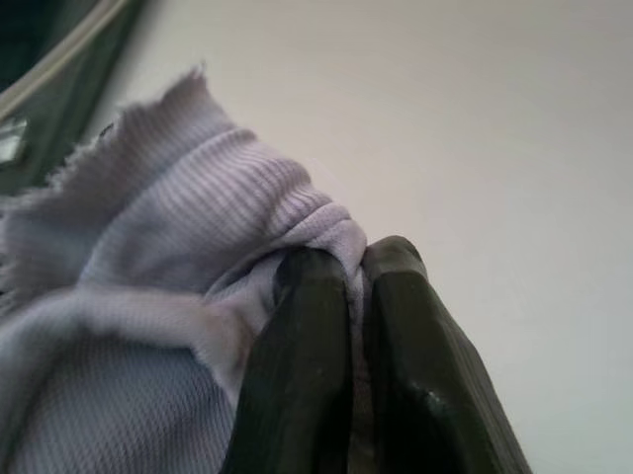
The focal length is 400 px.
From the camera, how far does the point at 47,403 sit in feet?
0.235

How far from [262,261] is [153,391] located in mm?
33

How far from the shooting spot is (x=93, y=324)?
0.240 feet

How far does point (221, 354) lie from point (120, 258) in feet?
0.103

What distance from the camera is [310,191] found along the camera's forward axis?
88mm

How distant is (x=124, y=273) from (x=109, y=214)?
0.013m

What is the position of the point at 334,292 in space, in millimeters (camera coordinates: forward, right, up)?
(71, 3, -11)

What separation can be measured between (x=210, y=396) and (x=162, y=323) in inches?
0.69

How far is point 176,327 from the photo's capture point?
0.075m

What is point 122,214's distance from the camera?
0.275ft

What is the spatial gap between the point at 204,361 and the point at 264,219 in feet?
0.099

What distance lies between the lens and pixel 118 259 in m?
0.085

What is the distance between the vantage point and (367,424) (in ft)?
0.236

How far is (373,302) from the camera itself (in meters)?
0.073

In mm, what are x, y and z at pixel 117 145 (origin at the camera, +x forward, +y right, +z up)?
(78, -39, 17)

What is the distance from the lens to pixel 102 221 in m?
0.085

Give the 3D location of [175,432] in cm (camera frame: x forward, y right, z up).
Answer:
(7.5, -2.6, -3.8)
